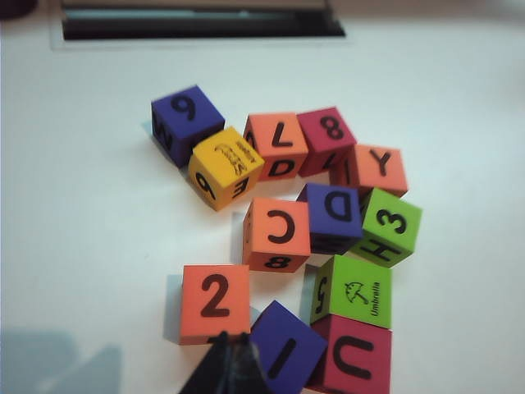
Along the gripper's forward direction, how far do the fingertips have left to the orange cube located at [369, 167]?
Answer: 27.2 centimeters.
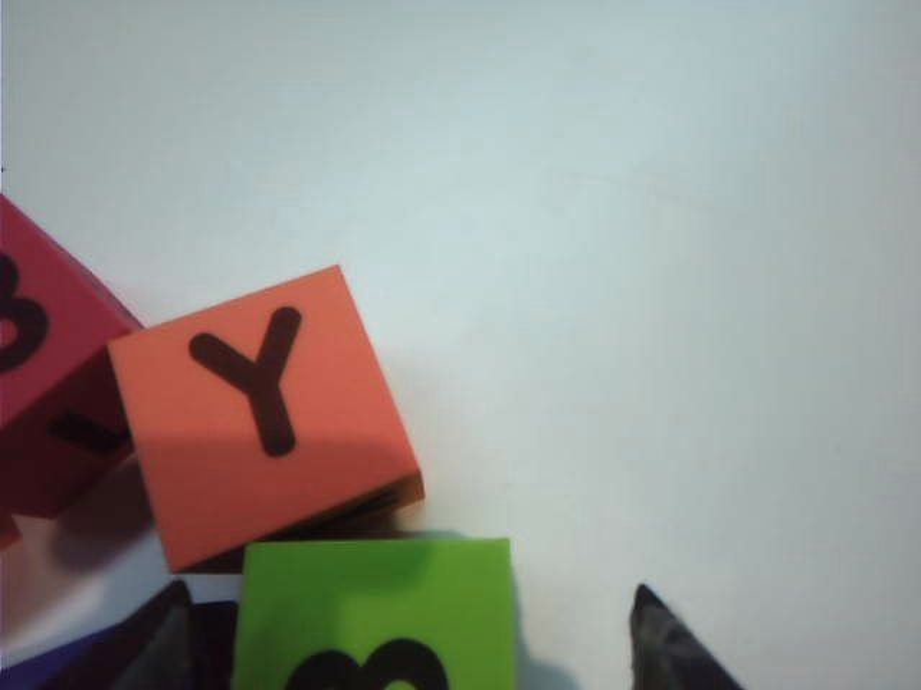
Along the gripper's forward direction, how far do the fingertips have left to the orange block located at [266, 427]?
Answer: 4.2 centimeters.
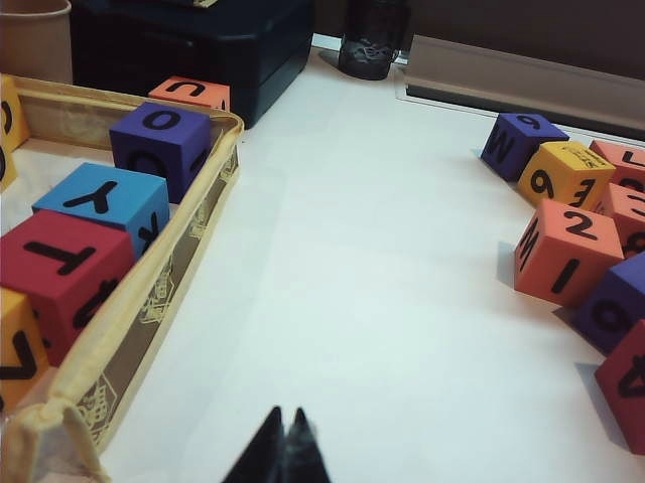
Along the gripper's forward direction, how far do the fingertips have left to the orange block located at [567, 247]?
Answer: 19.2 centimeters.
